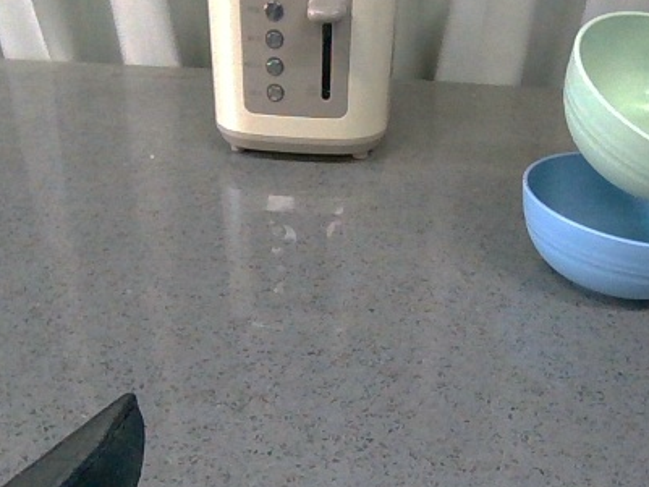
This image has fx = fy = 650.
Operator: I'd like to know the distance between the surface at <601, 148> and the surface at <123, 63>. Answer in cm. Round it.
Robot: around 66 centimetres
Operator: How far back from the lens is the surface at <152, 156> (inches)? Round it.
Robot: around 23 inches
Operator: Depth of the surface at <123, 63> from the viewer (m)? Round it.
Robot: around 0.84 metres
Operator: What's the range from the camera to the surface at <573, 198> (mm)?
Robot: around 449 millimetres
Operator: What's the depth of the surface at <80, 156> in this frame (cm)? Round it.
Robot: around 58 centimetres
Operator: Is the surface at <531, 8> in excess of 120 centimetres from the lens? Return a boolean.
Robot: false
